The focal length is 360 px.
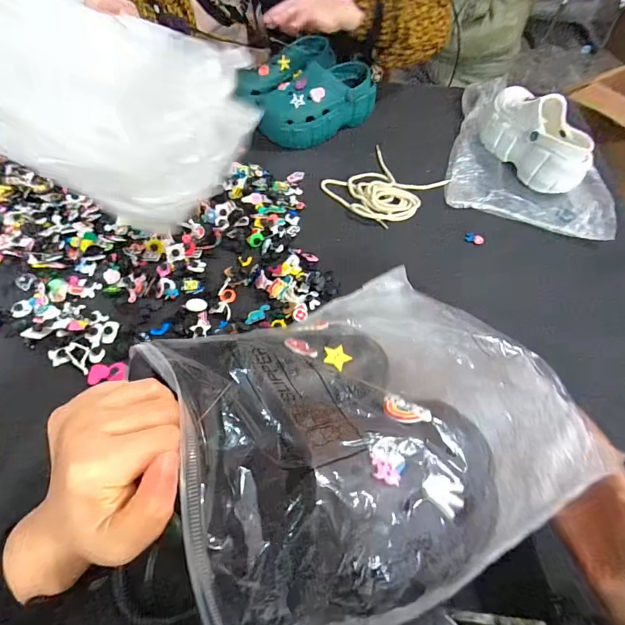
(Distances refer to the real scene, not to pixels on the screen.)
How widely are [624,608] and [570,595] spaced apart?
0.217ft

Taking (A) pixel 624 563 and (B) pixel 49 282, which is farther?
(B) pixel 49 282

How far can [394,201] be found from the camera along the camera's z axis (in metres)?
0.640

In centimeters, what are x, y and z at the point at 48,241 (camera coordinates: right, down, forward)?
(-41.5, -11.2, 56.6)

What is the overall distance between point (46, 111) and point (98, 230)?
17.4 cm

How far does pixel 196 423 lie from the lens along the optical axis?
21.7cm

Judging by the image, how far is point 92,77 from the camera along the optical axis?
1.660 ft

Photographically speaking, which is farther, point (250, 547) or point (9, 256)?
point (9, 256)

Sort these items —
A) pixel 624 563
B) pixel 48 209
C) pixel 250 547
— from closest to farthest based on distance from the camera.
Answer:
1. pixel 250 547
2. pixel 624 563
3. pixel 48 209

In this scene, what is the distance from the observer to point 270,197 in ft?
2.069

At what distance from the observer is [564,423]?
326 millimetres

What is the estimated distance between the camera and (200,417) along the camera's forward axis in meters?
0.221

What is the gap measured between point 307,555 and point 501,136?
78.1 cm

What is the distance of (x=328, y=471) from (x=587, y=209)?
0.667 m

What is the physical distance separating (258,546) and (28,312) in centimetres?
50.9

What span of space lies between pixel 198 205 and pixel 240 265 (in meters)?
0.156

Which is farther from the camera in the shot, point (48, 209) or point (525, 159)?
point (525, 159)

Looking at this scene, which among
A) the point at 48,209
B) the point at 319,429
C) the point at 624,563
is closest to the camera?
the point at 319,429

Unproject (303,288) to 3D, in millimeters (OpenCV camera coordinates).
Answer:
(-14, -35, 541)

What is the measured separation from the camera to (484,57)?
6.705ft

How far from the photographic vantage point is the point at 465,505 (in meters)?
0.230

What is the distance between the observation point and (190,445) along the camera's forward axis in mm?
205

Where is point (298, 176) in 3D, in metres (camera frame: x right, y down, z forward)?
(-0.027, -0.254, 0.672)
